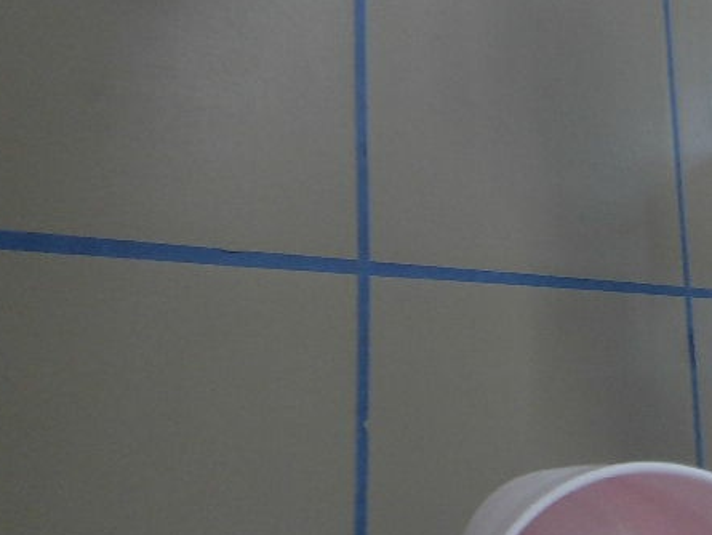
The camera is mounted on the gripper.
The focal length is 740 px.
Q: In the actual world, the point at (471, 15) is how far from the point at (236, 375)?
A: 0.347 m
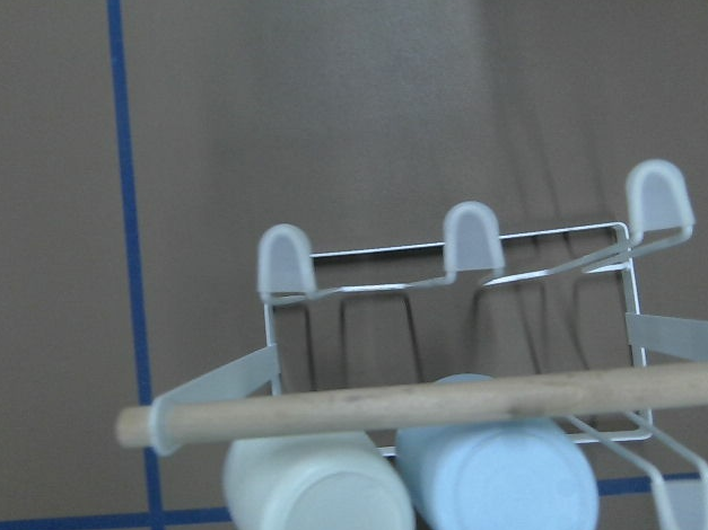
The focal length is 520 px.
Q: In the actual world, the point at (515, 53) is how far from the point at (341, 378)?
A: 0.239 m
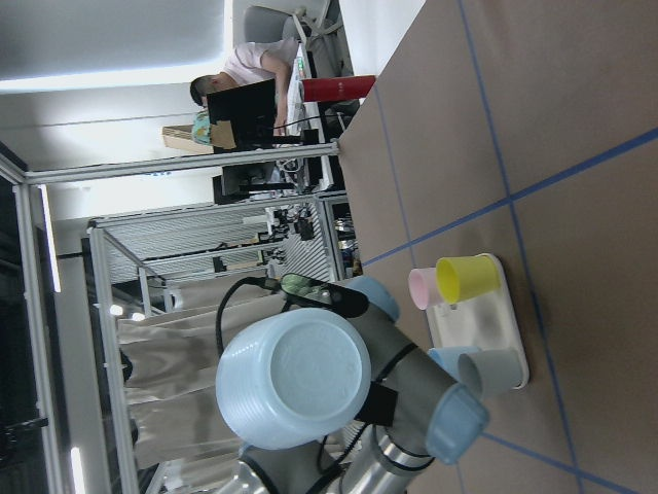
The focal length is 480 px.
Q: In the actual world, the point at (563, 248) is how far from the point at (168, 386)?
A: 1.611 m
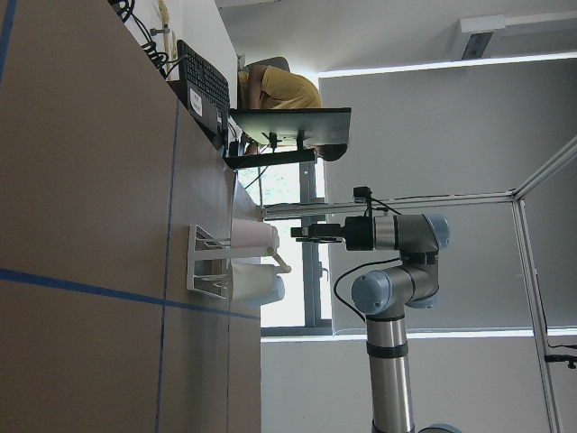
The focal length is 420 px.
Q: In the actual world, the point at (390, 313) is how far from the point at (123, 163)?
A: 0.526 m
